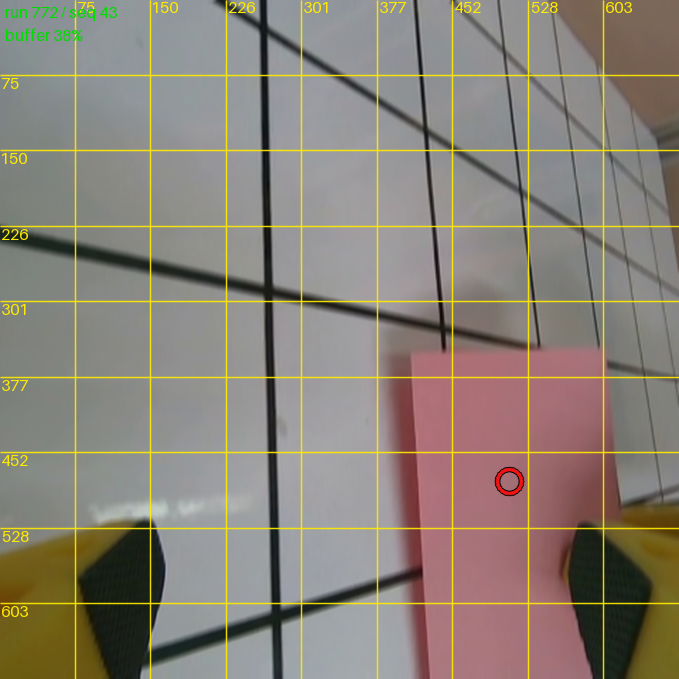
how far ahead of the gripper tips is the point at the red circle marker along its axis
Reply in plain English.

Looks like 4.1 inches.

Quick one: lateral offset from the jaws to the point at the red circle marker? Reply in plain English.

Estimate: 2.3 inches right.

